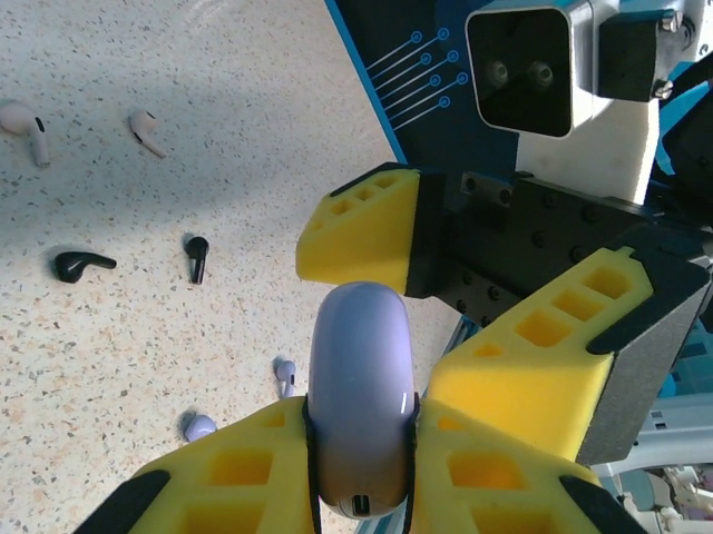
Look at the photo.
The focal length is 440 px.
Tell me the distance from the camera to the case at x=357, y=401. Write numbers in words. seven centimetres
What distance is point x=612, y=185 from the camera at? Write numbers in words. fifteen centimetres
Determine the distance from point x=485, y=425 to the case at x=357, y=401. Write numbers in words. two centimetres
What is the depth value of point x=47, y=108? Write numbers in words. twenty-four centimetres
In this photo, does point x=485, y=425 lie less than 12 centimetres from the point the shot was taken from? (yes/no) yes
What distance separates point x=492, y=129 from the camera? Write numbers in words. sixty-eight centimetres
